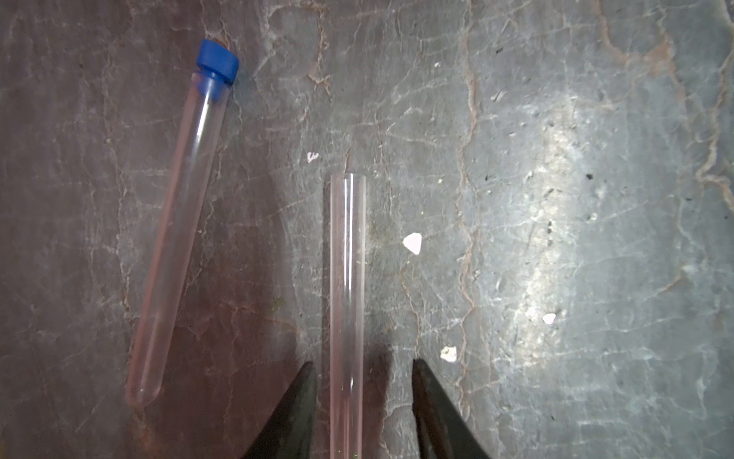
If a tool must reach the blue stopper from the side not facing the test tube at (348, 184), is that left or right, from the camera's view? Format: JSON
Answer: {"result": "left"}
In a horizontally flipped copy of this photo, is the test tube to the right or left of the blue stopper? Format: JSON
Answer: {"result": "left"}
If the photo is revealed on screen with an upward wipe, which of the blue stopper or the test tube shows up first? Format: JSON
Answer: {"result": "the test tube"}
